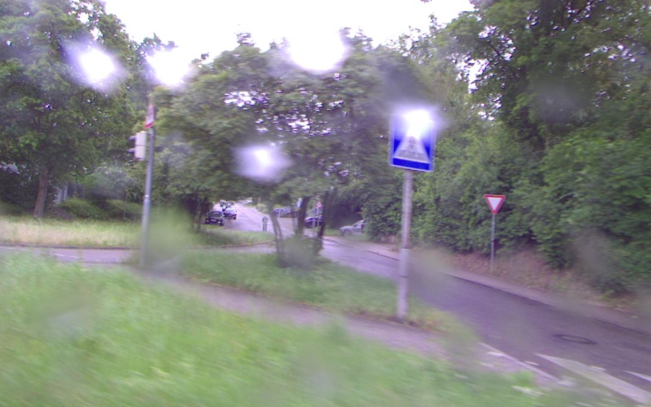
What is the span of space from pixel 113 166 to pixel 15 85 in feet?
48.6

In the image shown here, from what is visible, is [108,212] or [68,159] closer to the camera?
[68,159]

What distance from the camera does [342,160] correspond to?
11822 millimetres

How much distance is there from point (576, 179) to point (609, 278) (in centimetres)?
494

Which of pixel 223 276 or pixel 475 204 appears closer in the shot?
pixel 223 276

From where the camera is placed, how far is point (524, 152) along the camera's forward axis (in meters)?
25.0

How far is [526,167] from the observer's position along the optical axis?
22692 millimetres

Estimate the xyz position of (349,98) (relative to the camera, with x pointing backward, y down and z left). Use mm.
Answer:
(-11062, -1848, -465)

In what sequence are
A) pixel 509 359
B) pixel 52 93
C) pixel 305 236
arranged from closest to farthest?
pixel 509 359, pixel 305 236, pixel 52 93

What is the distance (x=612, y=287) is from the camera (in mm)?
15736

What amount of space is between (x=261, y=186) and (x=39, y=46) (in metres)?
24.1

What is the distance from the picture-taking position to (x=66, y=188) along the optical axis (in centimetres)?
5145

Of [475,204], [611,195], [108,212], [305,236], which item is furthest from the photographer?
[108,212]

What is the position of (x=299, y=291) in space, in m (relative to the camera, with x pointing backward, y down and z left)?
(-10.94, 1.57, 0.45)

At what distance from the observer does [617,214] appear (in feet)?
51.1

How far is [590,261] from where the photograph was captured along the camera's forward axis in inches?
642

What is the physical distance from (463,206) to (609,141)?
11.7 meters

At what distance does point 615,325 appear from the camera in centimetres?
1310

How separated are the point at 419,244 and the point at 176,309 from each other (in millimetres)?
27063

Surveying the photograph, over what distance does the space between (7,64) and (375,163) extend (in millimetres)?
26354

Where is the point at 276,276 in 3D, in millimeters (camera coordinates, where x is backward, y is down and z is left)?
(-11949, 1419, 960)

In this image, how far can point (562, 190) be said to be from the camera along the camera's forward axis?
64.0 feet

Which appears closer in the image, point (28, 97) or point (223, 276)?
point (223, 276)
